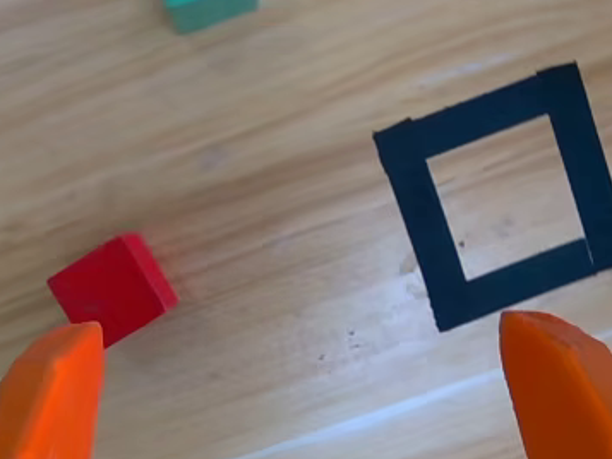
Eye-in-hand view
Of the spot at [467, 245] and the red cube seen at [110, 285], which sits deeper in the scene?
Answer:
the spot at [467, 245]
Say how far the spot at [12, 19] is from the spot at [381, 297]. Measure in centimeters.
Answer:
roughly 22 centimeters
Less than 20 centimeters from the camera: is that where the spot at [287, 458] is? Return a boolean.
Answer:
false
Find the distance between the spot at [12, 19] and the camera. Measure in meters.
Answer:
roughly 0.33 meters
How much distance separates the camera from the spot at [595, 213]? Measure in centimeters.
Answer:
roughly 34 centimeters
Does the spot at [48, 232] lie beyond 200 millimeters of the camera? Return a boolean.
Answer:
true
